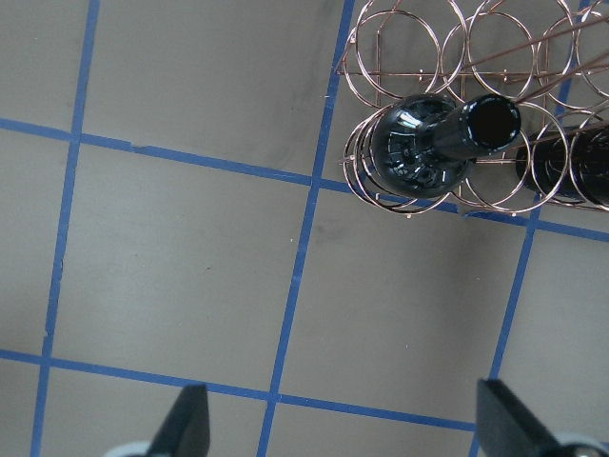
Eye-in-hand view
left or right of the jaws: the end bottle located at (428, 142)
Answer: Right
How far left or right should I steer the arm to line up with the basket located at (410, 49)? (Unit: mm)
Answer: Right 91 mm
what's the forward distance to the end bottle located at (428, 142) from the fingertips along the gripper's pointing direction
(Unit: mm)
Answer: 113 mm
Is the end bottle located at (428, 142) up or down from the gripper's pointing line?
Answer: Up
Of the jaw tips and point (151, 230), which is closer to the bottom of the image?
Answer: The jaw tips
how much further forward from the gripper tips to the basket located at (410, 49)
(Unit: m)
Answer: 0.301 m
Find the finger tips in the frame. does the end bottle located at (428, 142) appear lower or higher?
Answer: Higher
